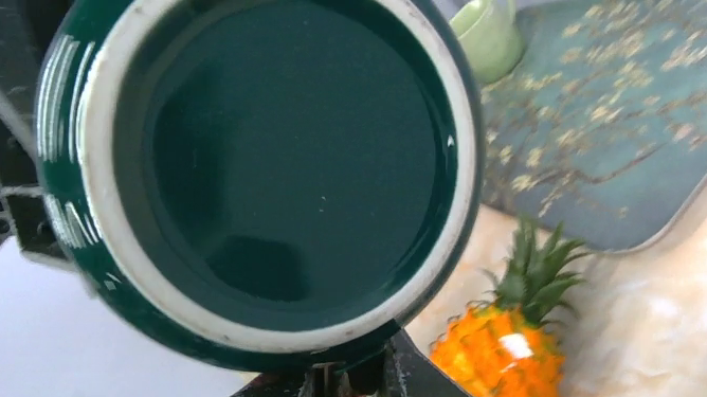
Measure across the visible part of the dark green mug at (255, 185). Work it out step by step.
Actual span ≈ 8.3 cm
Endpoints: (42, 185), (478, 185)
Span in pixels = 478 − 42 = 436 px
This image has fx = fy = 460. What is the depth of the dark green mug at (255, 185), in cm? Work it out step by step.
Distance from the camera = focal length × actual span / span in pixels = 460 × 8.3 / 436 = 8.8 cm
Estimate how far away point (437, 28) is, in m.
0.092
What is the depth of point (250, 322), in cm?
8.6
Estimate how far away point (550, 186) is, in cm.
47.6
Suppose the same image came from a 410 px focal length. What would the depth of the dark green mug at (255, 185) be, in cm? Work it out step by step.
Distance from the camera = focal length × actual span / span in pixels = 410 × 8.3 / 436 = 7.8 cm
